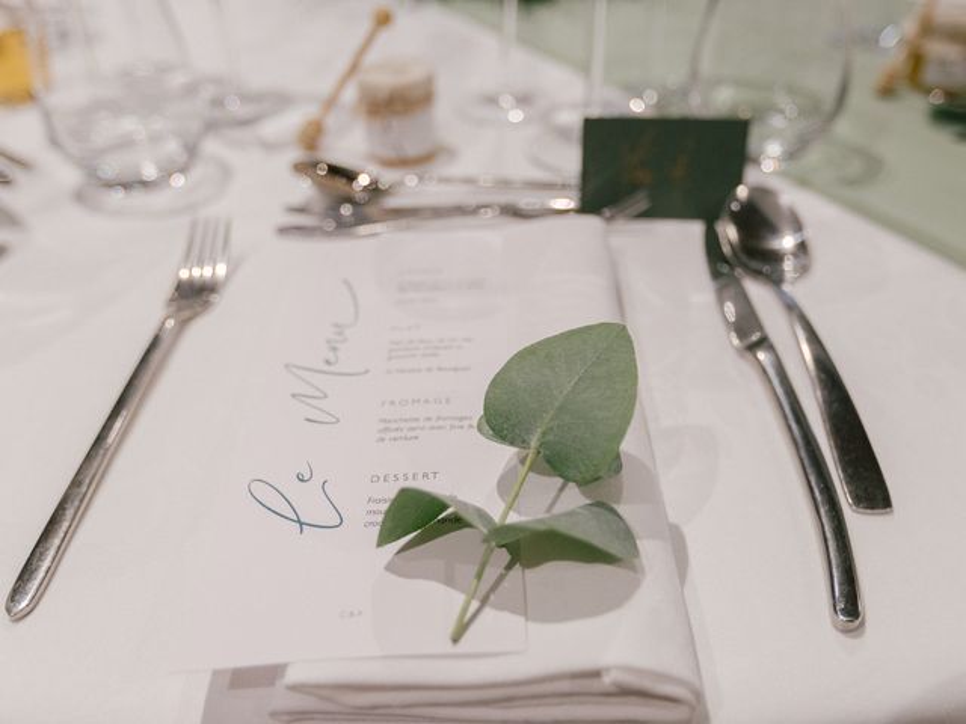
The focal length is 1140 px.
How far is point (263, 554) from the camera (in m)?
0.358
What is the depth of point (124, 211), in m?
0.576
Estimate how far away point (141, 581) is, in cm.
36.9
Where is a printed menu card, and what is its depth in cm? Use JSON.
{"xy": [370, 435], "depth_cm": 39.5}
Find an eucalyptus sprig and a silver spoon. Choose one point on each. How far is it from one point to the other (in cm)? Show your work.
Eucalyptus sprig: pixel (554, 432), depth ≈ 35.4 cm
Silver spoon: pixel (784, 264), depth ≈ 50.4 cm
Offset across the image ≈ 12.9 cm
Depth offset = 50.4 − 35.4 = 15.0 cm
Total distance = √(offset across the image² + depth offset²) = √(12.9² + 15.0²) = 19.8 cm
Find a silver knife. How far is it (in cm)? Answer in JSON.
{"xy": [799, 429], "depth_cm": 40.9}
